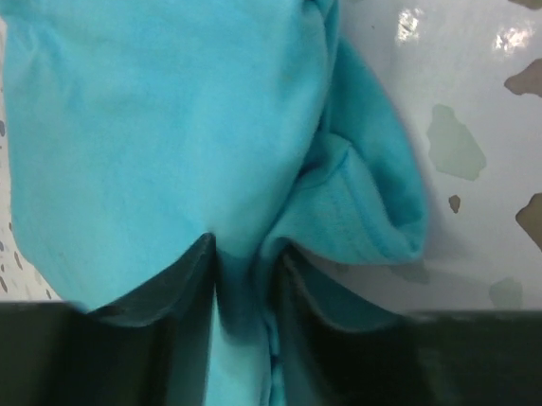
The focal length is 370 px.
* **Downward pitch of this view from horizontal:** 51°
